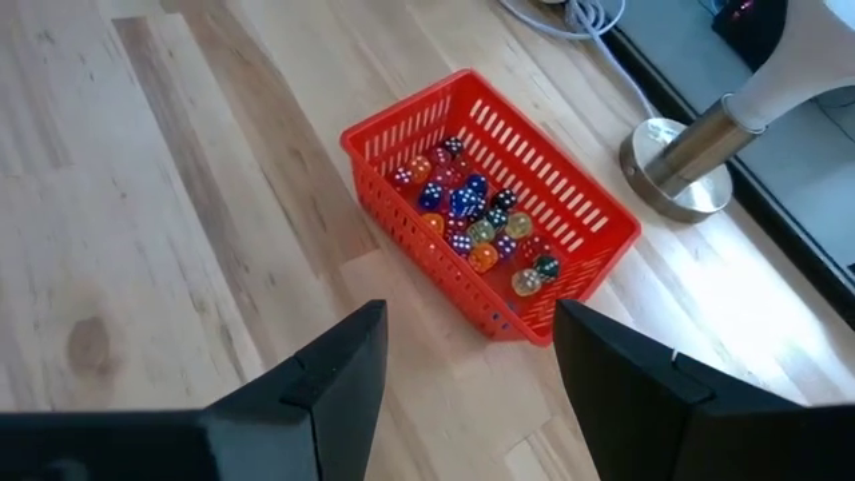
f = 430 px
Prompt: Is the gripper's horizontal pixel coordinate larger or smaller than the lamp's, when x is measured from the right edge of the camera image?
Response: larger

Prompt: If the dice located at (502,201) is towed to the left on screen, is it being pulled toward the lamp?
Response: no

